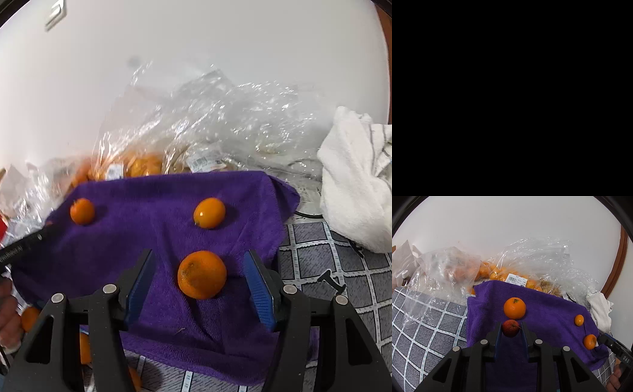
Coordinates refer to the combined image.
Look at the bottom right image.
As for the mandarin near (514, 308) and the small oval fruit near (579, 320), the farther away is the small oval fruit.
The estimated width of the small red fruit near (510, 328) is 2.4cm.
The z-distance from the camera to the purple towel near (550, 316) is 21.5cm.
